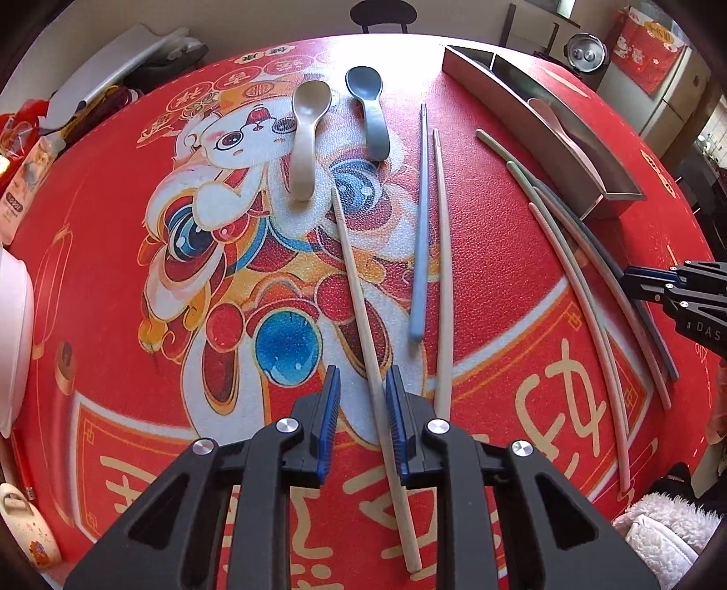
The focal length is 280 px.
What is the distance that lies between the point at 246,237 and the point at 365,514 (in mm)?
168

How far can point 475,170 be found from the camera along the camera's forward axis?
0.601 feet

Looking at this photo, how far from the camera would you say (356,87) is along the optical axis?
21.0 centimetres

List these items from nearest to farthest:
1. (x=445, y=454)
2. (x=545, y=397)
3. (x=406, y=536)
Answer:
1. (x=445, y=454)
2. (x=406, y=536)
3. (x=545, y=397)

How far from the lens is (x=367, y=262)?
15.3 cm

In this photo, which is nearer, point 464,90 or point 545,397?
point 545,397

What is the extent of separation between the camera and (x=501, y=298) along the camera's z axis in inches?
5.74

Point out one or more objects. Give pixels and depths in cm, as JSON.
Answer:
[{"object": "beige chopstick", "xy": [359, 291], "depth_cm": 14.6}]

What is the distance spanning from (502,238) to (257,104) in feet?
0.867

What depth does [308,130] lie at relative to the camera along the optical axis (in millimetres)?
171

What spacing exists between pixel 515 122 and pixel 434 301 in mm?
206

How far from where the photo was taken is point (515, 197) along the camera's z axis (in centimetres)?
17.5

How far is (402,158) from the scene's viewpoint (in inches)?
7.29

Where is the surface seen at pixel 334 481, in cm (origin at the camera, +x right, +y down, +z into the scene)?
(-1.3, 8.5, 11.2)

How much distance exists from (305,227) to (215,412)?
0.117 meters

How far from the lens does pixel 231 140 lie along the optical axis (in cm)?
19.9

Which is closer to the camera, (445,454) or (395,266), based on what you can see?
(445,454)

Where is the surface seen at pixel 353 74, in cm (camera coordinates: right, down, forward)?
(-0.8, -23.0, 21.3)
